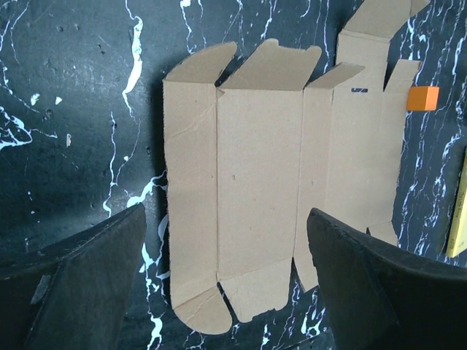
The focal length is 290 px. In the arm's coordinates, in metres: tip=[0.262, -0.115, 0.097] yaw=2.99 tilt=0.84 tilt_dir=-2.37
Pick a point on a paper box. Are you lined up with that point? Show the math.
Paper box: at (265, 146)
Where the gripper would land if lowered vertically: (172, 184)
Offset right in the picture ≈ 0.095 m
Offset up in the picture ≈ 0.021 m
Picture right, in the arm's axes = (cos(yaw), sin(yaw)) = (cos(2.99), sin(2.99)) = (-0.989, 0.151)
Picture up, in the arm's axes = (-sin(yaw), cos(yaw)) = (-0.151, -0.989)
Move = offset right * picture right + offset up * picture up = 0.095 * (-0.989, 0.151) + 0.021 * (-0.151, -0.989) = (-0.097, -0.006) m
Target = tip + move = (0.262, -0.115) + (-0.097, -0.006) = (0.165, -0.121) m
Distance to move = sqrt((-0.097)^2 + (-0.006)^2) = 0.097 m
Lined up (within 0.02 m)? 0.097 >= 0.02, so no
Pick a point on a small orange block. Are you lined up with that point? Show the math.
Small orange block: at (422, 98)
Where the gripper would land if lowered vertically: (172, 184)
Offset right in the picture ≈ 0.321 m
Offset up in the picture ≈ 0.067 m
Picture right, in the arm's axes = (cos(yaw), sin(yaw)) = (cos(2.99), sin(2.99)) = (-0.989, 0.151)
Picture up, in the arm's axes = (-sin(yaw), cos(yaw)) = (-0.151, -0.989)
Move = offset right * picture right + offset up * picture up = 0.321 * (-0.989, 0.151) + 0.067 * (-0.151, -0.989) = (-0.328, -0.018) m
Target = tip + move = (0.262, -0.115) + (-0.328, -0.018) = (-0.066, -0.133) m
Distance to move = sqrt((-0.328)^2 + (-0.018)^2) = 0.328 m
Lined up (within 0.02 m)? 0.328 >= 0.02, so no
